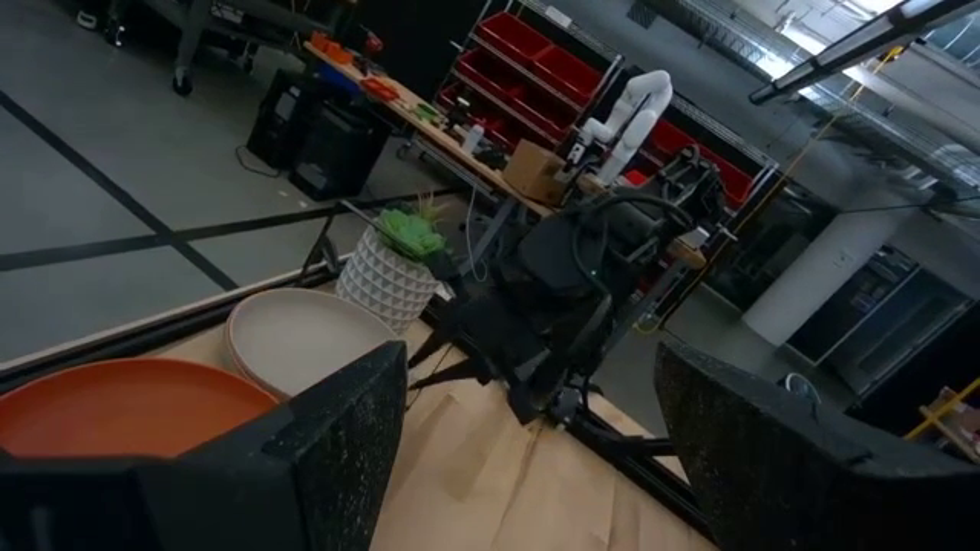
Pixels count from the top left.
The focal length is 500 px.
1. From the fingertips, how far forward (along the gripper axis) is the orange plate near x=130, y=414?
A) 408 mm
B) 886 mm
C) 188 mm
C
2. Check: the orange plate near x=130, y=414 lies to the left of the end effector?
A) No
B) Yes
B
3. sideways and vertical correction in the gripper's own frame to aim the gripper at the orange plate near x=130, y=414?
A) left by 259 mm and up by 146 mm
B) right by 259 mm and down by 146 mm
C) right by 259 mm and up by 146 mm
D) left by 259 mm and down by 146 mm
D
